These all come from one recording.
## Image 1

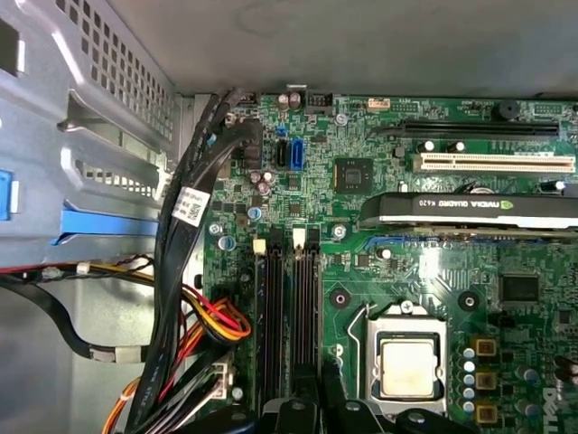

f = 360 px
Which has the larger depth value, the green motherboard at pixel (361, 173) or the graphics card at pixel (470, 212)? green motherboard
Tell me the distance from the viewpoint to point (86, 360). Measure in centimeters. 22.5
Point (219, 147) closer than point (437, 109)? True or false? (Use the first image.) true
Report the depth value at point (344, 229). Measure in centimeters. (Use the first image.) 20.7
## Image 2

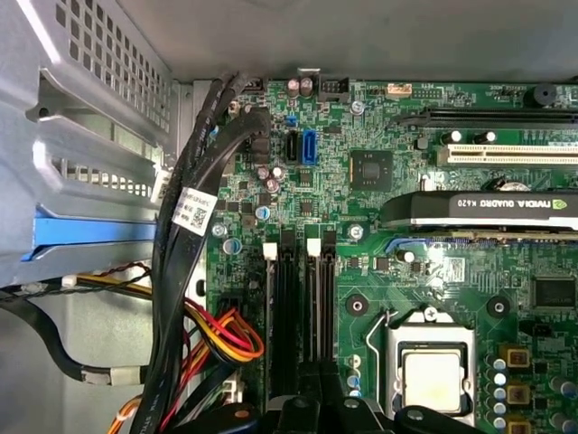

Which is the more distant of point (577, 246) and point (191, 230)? point (577, 246)
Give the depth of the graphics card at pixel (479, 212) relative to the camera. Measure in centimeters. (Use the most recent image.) 11.9
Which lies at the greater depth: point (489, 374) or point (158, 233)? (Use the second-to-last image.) point (489, 374)
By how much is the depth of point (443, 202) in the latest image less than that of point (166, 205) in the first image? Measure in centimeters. 2.6
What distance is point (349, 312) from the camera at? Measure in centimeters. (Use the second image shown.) 18.7
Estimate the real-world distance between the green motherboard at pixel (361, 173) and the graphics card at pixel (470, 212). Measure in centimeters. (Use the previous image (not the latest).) 8.0
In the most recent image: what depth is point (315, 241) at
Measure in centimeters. 16.7
